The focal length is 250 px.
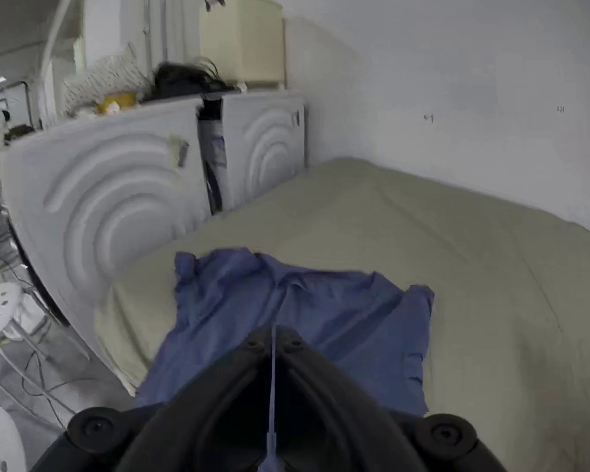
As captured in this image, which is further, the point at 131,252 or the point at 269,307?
the point at 131,252

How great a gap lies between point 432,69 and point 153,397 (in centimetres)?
137.3

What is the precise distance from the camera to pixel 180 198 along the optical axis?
2.180 feet

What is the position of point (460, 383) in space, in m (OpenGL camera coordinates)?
(0.236, -0.208, -0.263)

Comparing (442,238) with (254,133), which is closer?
(442,238)

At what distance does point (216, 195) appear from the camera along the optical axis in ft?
2.87

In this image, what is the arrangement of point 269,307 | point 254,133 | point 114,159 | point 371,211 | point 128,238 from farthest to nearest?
point 254,133
point 371,211
point 128,238
point 114,159
point 269,307

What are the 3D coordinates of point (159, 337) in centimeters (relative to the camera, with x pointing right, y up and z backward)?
(-21.7, -16.8, -34.4)

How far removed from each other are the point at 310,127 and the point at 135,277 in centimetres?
116.3

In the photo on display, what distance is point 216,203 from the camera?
88.6cm

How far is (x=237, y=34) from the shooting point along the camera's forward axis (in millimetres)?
789

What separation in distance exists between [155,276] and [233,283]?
17.7cm

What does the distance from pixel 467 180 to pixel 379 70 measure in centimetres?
65.3

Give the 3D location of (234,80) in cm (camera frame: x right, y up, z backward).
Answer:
(-25.0, 66.7, -91.0)

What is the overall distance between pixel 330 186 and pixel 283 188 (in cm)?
16.5

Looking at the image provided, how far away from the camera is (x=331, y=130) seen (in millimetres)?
1234

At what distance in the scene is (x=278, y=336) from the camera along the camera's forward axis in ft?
0.33

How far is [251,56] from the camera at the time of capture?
898 mm

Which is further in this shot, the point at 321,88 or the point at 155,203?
the point at 321,88

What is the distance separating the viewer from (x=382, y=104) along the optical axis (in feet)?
3.38

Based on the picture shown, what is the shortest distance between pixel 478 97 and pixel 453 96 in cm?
11.5

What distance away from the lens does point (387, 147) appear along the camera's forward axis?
44.10 inches

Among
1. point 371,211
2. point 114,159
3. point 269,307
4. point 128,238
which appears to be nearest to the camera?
point 269,307
